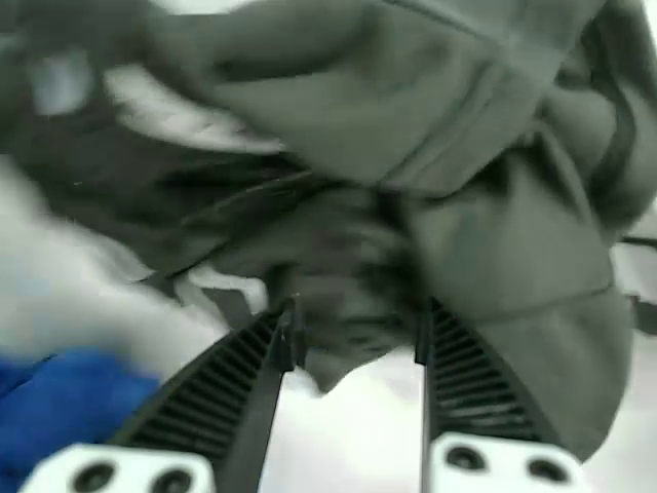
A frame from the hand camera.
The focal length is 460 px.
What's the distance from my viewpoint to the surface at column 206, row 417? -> 8.6cm
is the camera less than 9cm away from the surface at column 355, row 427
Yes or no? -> no
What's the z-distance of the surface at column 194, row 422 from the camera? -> 8.6cm
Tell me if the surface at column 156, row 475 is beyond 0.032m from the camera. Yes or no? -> yes
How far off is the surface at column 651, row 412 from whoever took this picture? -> 21.5cm
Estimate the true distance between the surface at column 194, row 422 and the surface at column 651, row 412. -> 22.2cm
